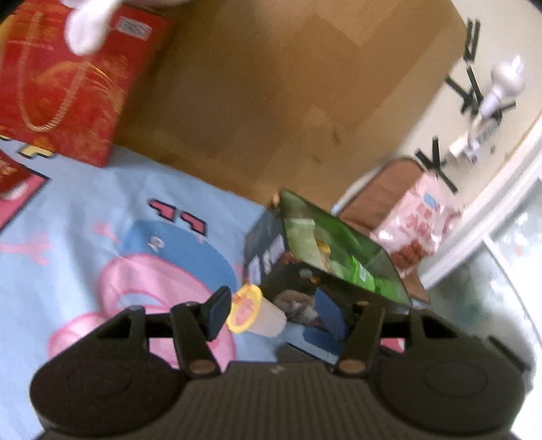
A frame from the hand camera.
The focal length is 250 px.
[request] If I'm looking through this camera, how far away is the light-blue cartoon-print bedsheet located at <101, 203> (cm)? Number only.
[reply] 21.2
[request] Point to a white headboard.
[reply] not in frame
